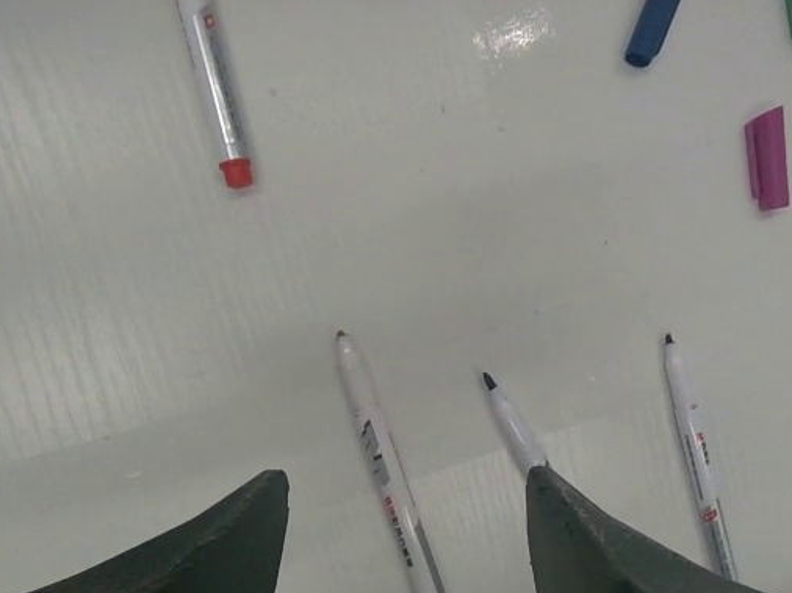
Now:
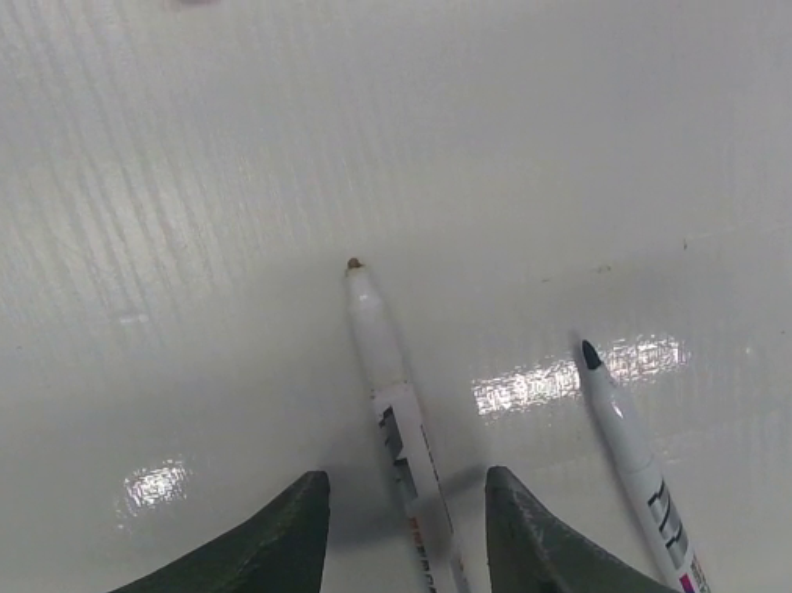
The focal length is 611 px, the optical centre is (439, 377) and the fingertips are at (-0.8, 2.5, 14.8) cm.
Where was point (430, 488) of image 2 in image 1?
[398, 476]
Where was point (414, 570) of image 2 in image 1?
[388, 535]
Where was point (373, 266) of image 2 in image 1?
[352, 335]
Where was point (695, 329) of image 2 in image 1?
[553, 362]
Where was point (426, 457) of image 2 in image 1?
[393, 454]
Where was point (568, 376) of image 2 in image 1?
[476, 396]
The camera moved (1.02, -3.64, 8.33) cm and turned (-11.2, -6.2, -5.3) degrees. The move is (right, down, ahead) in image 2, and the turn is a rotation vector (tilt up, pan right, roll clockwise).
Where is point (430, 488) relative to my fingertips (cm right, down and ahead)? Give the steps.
Match in image 1: (398, 476)
Lens distortion: small
With the camera's turn undone = (398, 476) rotated by (11.2, 6.2, 5.3) degrees = (461, 355)
Disparity in y = 355 - 488 = -133 px
Pixels from centre = 355 - 377 = -22 px
Depth = (focal length * move down - pixels from centre * move ahead) / disparity = (611 * (-3.64) - (-22) * 8.33) / (-133) = (-2224.04 - (-183.26)) / (-133) = -2040.78 / (-133) = 15.3 cm
Right of the camera = (x - centre x) * depth / focal length = (430 - 439) * 15.3 / 611 = -0.2 cm
Down from the camera = (y - centre y) * depth / focal length = (488 - 377) * 15.3 / 611 = 2.8 cm
From the fingertips = (right, down, depth) - fingertips = (-0.2, 2.8, 15.3) - (-0.8, 2.5, 14.8) = (0.6, 0.3, 0.5) cm
Is that point where the fingertips would close? yes
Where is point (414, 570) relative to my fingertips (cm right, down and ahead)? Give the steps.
Match in image 1: (388, 535)
Lens distortion: small
With the camera's turn undone = (388, 535) rotated by (11.2, 6.2, 5.3) degrees = (446, 410)
Disparity in y = 410 - 570 = -160 px
Pixels from centre = 410 - 377 = 33 px
Depth = (focal length * move down - pixels from centre * move ahead) / disparity = (611 * (-3.64) - 33 * 8.33) / (-160) = (-2224.04 - 274.89) / (-160) = -2498.93 / (-160) = 15.6 cm
Right of the camera = (x - centre x) * depth / focal length = (414 - 439) * 15.6 / 611 = -0.6 cm
Down from the camera = (y - centre y) * depth / focal length = (570 - 377) * 15.6 / 611 = 4.9 cm
From the fingertips = (right, down, depth) - fingertips = (-0.6, 4.9, 15.6) - (-0.8, 2.5, 14.8) = (0.2, 2.4, 0.8) cm
Is that point where the fingertips would close? no
